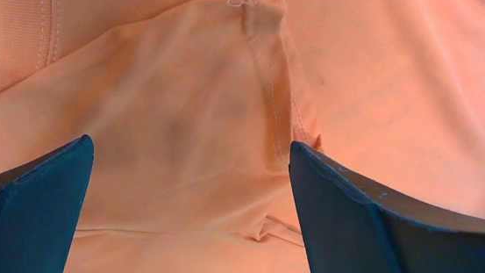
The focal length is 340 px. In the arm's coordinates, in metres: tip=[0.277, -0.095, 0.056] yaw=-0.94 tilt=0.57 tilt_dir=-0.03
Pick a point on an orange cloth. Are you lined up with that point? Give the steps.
Orange cloth: pixel (68, 25)
Going straight down, the gripper lands at: (161, 104)
Gap right in the picture ≈ -0.042 m
Gap up in the picture ≈ 0.046 m
Picture right, in the arm's axes = (cos(yaw), sin(yaw)) = (cos(-0.94), sin(-0.94)) = (0.590, -0.808)
Picture up, in the arm's axes = (-sin(yaw), cos(yaw)) = (0.808, 0.590)
Move = gap right × picture right + gap up × picture up = -0.042 × (0.590, -0.808) + 0.046 × (0.808, 0.590) = (0.012, 0.061) m
Target = tip + move = (0.277, -0.095) + (0.012, 0.061) = (0.289, -0.034) m
Distance to move = √(0.012² + 0.061²) = 0.062 m
Lined up (within 0.02 m)? 0.062 ≥ 0.02, so no
